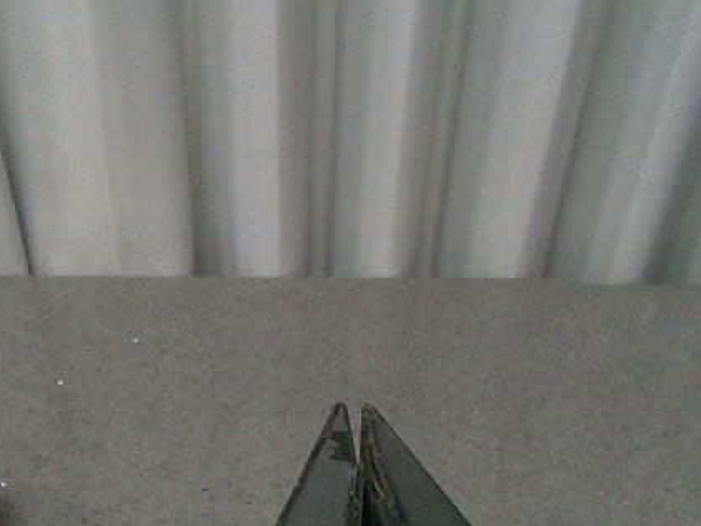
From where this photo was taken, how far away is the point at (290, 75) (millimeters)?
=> It's 611mm away.
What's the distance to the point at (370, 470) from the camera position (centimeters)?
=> The depth is 8.5cm.
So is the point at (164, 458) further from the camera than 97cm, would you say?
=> no
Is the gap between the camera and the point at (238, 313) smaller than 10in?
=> no
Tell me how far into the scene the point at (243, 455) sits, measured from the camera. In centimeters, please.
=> It's roughly 47.6cm from the lens.
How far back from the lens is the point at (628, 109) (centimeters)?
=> It's 67.9cm away.
